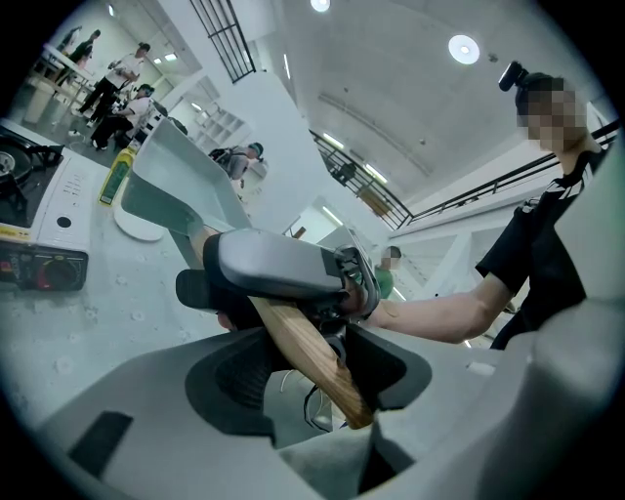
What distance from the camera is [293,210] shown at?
2.339 m

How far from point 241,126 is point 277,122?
0.681 meters

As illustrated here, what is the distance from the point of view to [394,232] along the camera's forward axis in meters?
3.564

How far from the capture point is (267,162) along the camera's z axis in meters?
2.253

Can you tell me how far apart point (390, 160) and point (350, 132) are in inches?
84.12

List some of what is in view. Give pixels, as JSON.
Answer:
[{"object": "pan", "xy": [181, 186]}]

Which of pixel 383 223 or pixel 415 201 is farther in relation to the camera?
pixel 415 201

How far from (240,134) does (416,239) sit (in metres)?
3.892

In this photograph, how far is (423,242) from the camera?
2332 mm

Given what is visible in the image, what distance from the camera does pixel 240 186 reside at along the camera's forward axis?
2084mm

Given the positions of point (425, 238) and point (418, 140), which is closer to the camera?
point (425, 238)

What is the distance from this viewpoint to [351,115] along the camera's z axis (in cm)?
454.6

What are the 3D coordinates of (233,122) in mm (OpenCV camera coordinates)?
(-1539, -2550, 2159)

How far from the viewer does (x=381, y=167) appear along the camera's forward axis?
5.712 metres

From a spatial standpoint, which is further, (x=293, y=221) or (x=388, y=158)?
(x=388, y=158)

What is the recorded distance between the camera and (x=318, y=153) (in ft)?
7.539

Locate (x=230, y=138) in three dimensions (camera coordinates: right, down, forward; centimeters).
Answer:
(-148.8, -208.9, 212.3)

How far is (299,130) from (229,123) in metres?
1.439
